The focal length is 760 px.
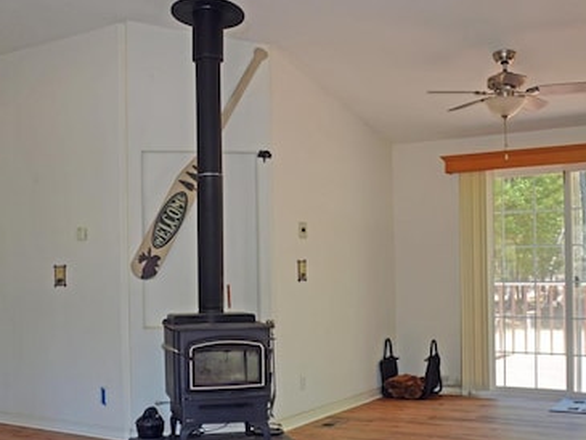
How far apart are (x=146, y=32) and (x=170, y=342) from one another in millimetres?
2123

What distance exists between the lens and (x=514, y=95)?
16.2 ft

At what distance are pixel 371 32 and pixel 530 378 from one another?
3533 mm

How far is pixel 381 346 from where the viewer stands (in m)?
7.02

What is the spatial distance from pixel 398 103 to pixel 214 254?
2.46m

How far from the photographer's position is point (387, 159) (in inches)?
291

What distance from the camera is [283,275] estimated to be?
5436 millimetres

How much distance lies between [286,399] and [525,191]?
3.07 m

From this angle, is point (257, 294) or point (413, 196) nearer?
point (257, 294)

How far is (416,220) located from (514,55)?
8.02 ft

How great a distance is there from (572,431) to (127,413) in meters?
3.04

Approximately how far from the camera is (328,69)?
5.82 metres

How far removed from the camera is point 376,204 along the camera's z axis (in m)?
7.05

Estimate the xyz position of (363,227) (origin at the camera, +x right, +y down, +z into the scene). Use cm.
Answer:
(61, 7, 676)

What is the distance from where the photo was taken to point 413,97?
20.4ft

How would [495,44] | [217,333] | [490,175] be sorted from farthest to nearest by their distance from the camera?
[490,175], [495,44], [217,333]

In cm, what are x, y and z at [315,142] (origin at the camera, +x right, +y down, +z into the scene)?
(17, -60, 601)

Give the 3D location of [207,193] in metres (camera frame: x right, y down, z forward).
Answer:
(-0.52, -0.16, 4.67)

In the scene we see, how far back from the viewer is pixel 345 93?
6.27 metres

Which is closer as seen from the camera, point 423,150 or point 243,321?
point 243,321

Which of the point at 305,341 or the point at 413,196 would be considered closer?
the point at 305,341

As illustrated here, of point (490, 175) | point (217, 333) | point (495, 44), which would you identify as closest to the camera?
point (217, 333)

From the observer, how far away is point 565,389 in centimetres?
673
